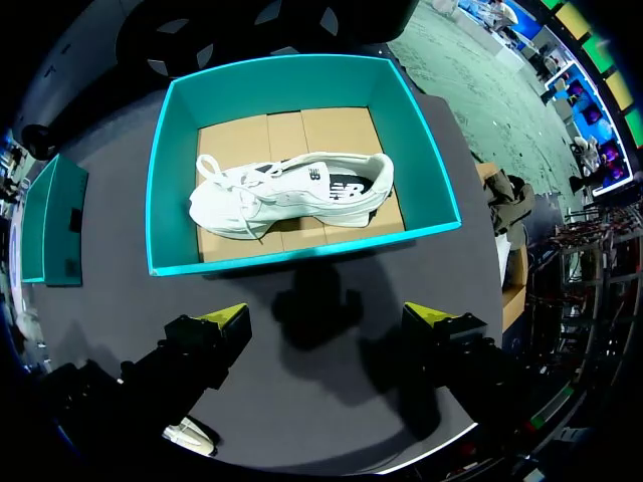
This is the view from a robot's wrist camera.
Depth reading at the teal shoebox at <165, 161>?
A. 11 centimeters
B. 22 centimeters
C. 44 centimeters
B. 22 centimeters
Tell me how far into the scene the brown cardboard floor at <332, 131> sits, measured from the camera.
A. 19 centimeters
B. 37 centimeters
B. 37 centimeters
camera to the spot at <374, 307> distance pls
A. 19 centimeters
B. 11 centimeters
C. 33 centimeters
C. 33 centimeters
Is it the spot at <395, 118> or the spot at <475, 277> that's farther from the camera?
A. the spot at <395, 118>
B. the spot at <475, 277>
B. the spot at <475, 277>
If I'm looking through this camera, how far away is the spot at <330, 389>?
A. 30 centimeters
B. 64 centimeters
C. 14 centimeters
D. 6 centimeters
A. 30 centimeters
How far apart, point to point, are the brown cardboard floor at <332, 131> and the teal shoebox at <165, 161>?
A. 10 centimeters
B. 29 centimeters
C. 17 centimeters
B. 29 centimeters
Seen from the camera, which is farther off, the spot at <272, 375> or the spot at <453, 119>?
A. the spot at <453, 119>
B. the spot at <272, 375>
A. the spot at <453, 119>
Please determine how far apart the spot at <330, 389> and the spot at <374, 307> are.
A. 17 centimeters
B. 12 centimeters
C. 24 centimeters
A. 17 centimeters
